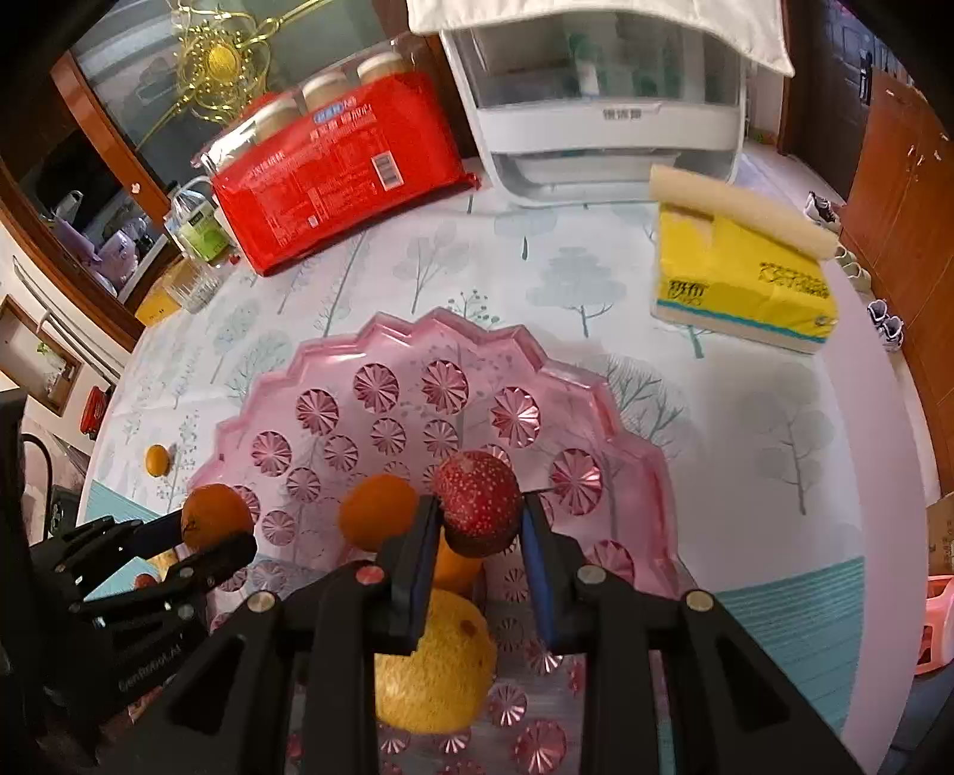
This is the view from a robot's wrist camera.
The depth of the red speckled fruit at (477, 501) relative to the tray at (334, 358), from the camera's perspective: closer.
The way the tray at (334, 358) must go, vertically in the frame, to land at the red speckled fruit at (477, 501) is down.
